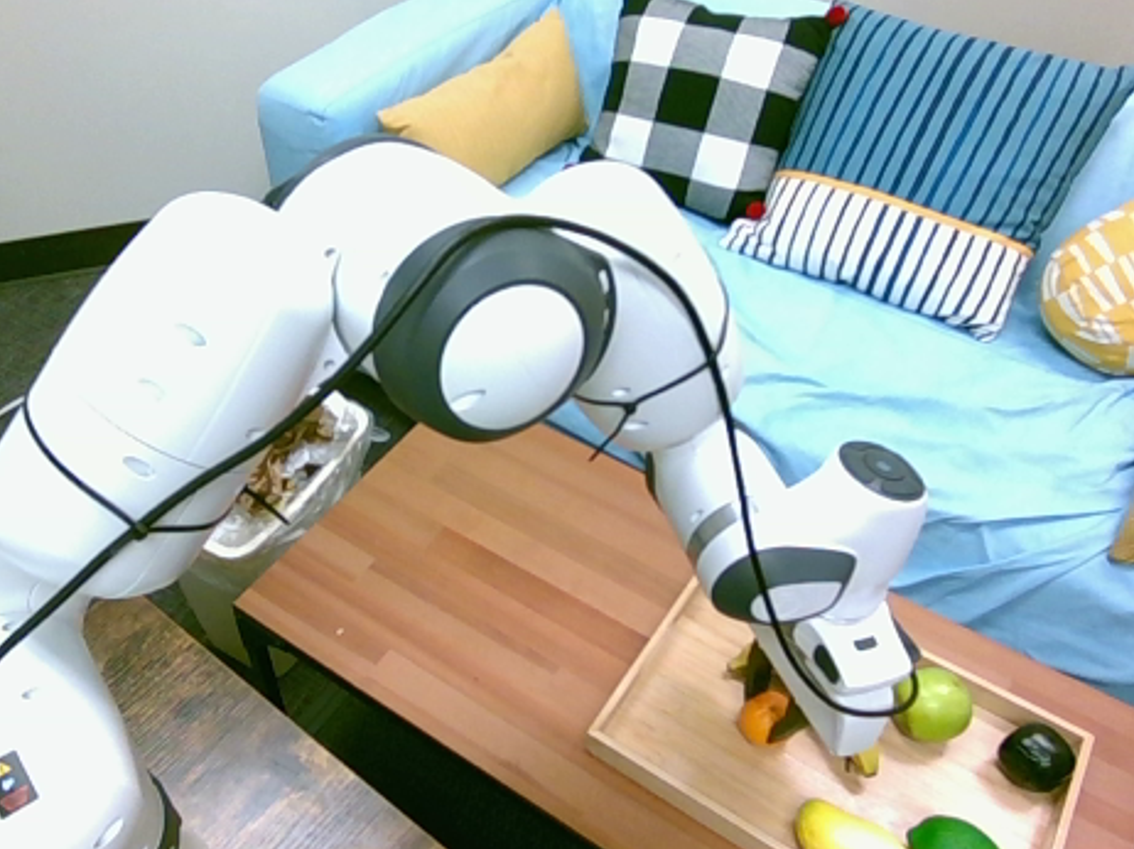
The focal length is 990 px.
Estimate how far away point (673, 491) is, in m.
0.809
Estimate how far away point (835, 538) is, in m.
0.738
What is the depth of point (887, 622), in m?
0.822
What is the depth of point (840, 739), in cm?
84.7
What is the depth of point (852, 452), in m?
0.757
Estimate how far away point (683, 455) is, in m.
0.587
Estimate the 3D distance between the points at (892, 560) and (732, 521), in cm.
12.9
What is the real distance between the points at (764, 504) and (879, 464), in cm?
9.0
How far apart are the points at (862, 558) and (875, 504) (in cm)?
4.5
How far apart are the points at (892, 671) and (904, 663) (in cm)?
1.4
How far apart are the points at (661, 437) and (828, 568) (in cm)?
24.4
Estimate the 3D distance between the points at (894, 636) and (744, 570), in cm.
18.0
